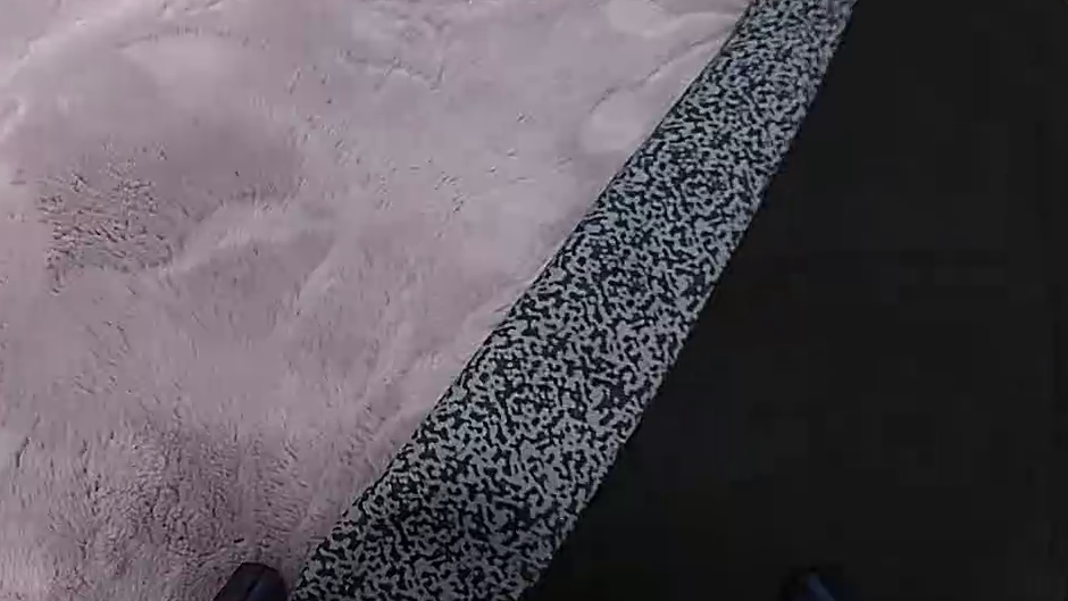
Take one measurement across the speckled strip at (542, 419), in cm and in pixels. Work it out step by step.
Physical size ≈ 3.0 cm
Endpoints: (465, 369), (613, 465)
Size in pixels = √((613 - 465)² + (465 - 369)²) = 176 px
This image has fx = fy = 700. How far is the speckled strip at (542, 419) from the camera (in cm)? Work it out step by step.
Depth = focal length × physical size / size in pixels = 700 × 3.0 / 176 = 11.9 cm
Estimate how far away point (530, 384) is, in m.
0.118
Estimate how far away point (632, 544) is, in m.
0.115
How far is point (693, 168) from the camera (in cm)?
13.5
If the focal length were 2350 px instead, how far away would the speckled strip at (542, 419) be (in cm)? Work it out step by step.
Depth = focal length × physical size / size in pixels = 2350 × 3.0 / 176 = 40.1 cm
